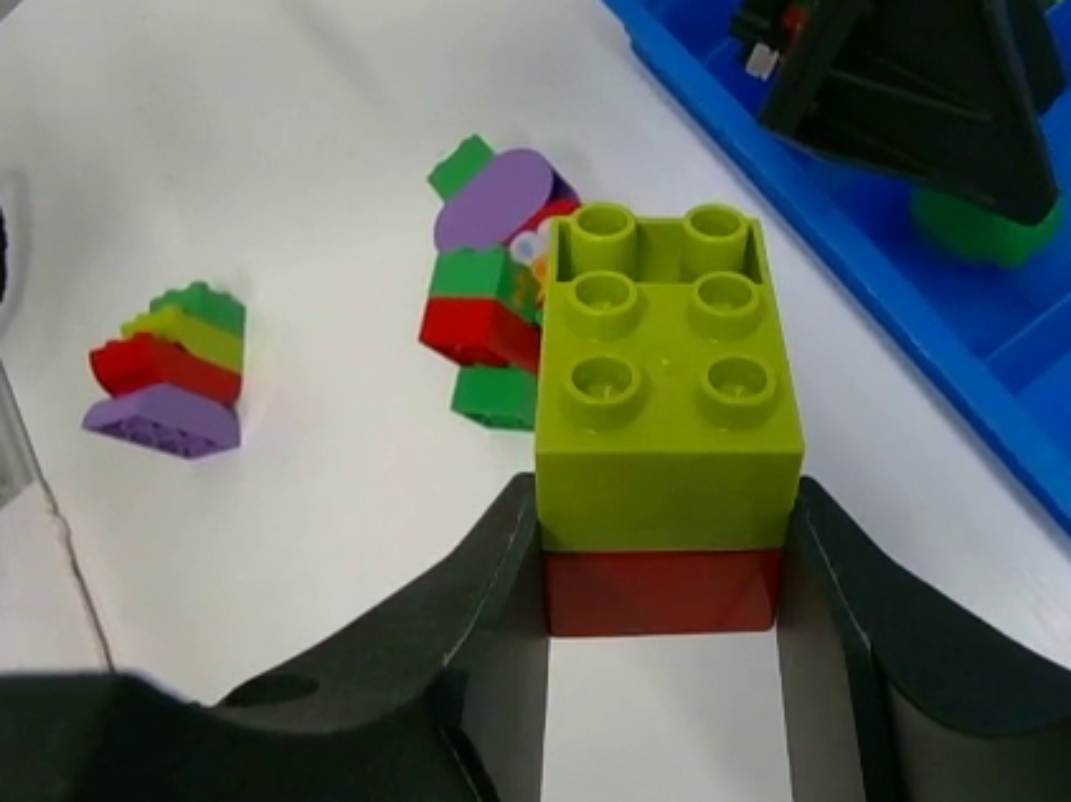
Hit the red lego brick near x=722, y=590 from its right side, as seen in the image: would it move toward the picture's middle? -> Yes.
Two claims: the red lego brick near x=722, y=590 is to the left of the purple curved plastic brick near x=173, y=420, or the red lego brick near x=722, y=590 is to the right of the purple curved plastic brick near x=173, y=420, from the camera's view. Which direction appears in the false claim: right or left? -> Left.
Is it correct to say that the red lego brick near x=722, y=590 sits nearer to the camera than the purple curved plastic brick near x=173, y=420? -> Yes.
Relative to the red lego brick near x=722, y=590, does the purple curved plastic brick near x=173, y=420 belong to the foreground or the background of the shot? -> The background.
